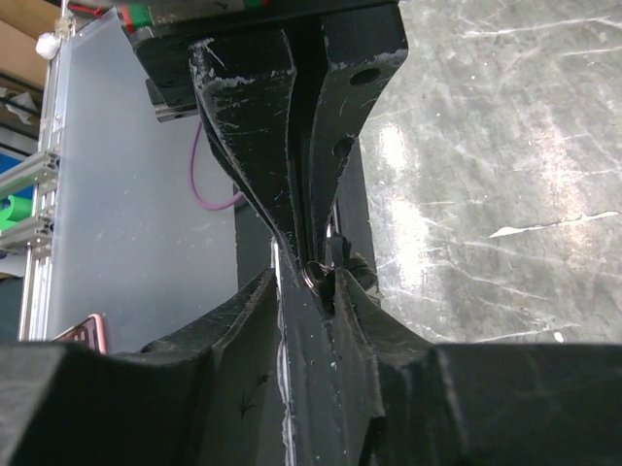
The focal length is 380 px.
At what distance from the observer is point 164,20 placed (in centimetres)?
7.5

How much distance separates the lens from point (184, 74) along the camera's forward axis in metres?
0.10

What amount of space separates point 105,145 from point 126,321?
29.3cm

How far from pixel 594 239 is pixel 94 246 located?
610mm

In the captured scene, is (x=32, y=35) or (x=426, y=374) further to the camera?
(x=32, y=35)

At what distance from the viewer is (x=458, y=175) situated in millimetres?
340

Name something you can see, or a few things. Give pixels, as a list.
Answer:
- ring (317, 273)

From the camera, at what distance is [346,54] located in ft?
0.28

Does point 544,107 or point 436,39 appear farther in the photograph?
point 436,39

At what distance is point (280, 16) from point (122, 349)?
0.52 m

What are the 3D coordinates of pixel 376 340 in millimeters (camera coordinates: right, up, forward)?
(12, -23, 80)

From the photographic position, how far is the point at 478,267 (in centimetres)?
31.6

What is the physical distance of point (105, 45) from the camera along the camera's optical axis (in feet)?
2.20

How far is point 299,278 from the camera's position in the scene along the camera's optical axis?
0.17m

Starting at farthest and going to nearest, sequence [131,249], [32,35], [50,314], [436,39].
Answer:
1. [32,35]
2. [50,314]
3. [131,249]
4. [436,39]

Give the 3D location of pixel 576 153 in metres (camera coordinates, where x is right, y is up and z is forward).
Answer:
(0.204, 0.061, 0.299)

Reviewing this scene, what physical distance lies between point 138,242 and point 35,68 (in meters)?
1.95

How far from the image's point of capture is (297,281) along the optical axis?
0.17 meters
